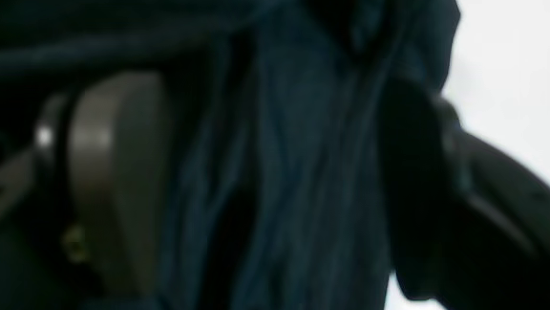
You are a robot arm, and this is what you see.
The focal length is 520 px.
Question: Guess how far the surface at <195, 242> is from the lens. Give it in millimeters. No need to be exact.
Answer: 126

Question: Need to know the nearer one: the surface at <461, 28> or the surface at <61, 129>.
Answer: surface at <61, 129>

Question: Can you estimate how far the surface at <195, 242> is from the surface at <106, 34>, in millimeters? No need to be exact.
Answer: 52

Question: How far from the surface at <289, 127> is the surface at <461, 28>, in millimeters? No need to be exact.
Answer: 71

